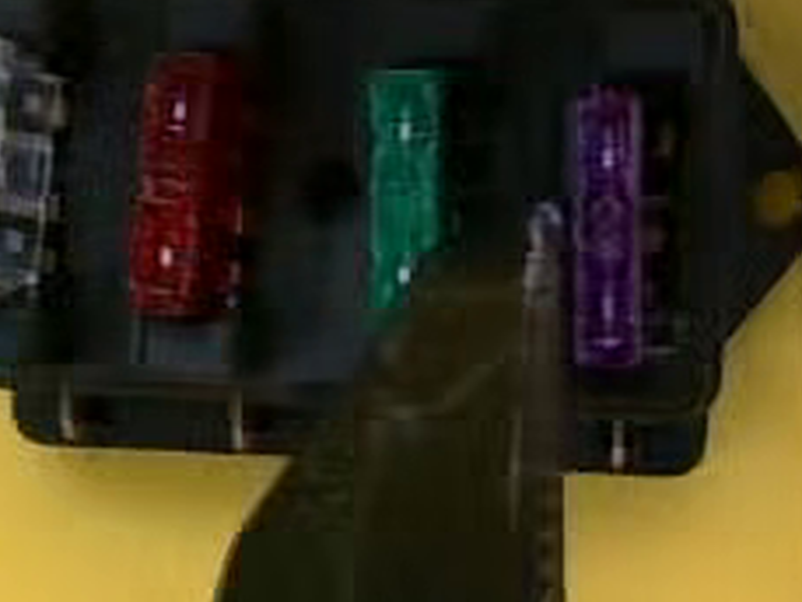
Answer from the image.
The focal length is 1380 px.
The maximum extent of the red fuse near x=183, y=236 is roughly 2.1 cm.
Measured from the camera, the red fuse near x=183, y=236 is 11.1 cm away.
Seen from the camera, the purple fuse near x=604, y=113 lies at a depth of 11.2 cm.
